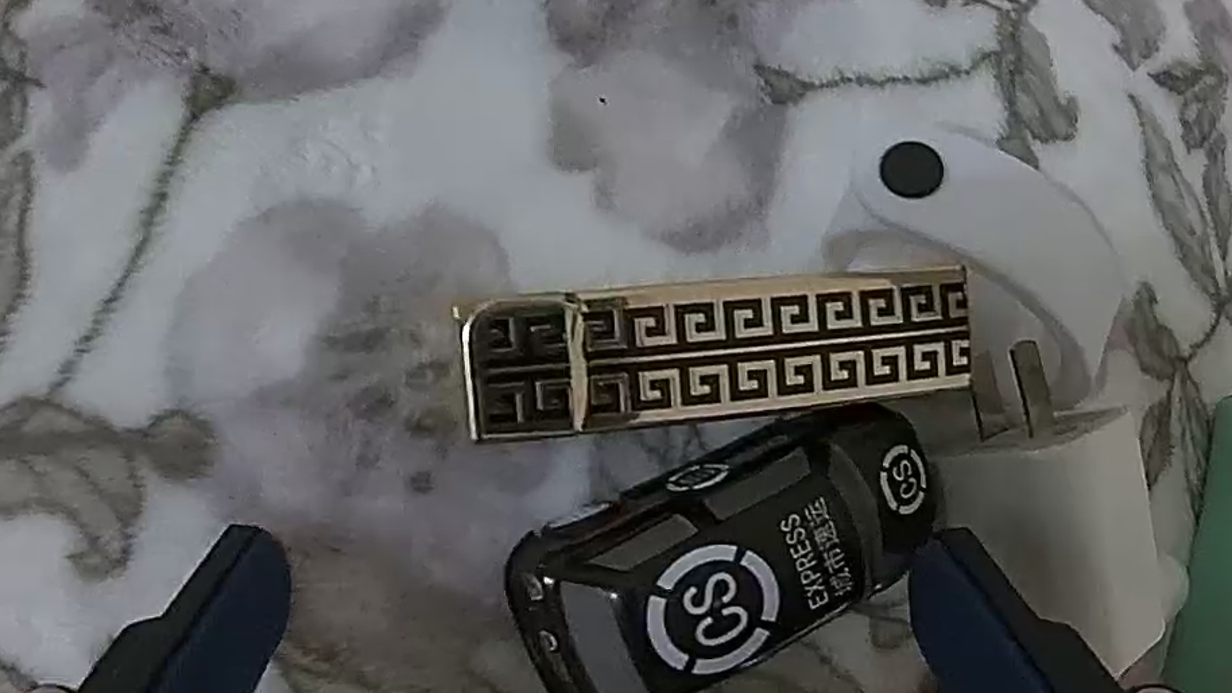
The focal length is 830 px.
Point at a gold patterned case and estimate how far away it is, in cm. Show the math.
Pixel: (717, 368)
Opposite edges: (709, 282), (721, 416)
Span in the image = sqrt((721 - 709)^2 + (416 - 282)^2) = 135 px
Real span: about 2.0 cm
Distance = focal length * real span / span in the image = 830 * 2.0 / 135 = 12.3 cm
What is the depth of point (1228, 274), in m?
0.187
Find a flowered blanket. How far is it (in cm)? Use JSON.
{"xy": [192, 58], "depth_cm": 12.2}
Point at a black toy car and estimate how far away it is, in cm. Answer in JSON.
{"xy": [717, 584], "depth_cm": 10.6}
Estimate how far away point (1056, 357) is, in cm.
12.2
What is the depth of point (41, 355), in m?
0.109
